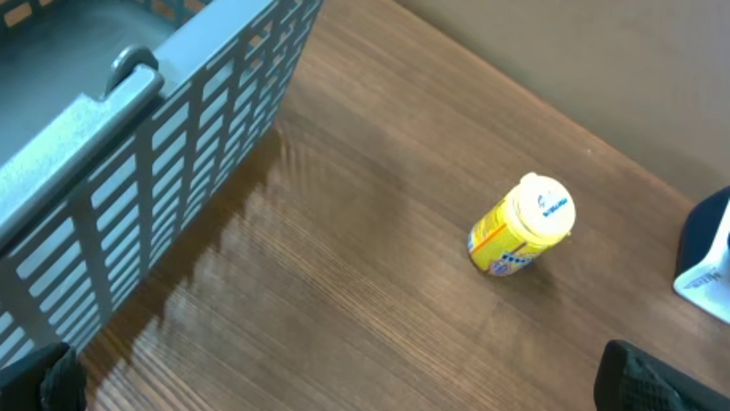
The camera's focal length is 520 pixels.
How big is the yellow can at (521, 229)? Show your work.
True span ≈ 10.4 cm
Edge pixels: (482, 269), (564, 187)
Apparent span = √((564 - 482)² + (269 - 187)²) = 116 px
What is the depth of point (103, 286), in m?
0.28
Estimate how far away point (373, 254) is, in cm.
46.2
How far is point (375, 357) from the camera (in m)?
0.41
